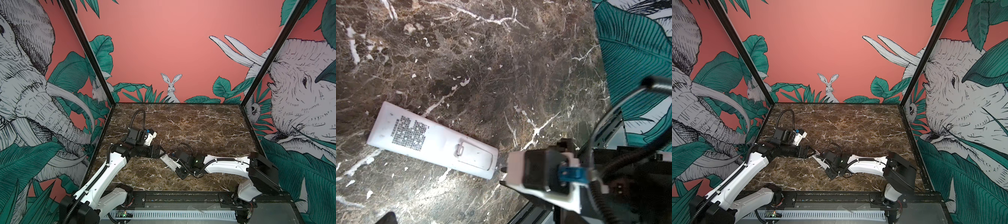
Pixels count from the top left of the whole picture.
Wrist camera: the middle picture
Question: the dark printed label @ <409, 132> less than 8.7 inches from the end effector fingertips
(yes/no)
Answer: yes

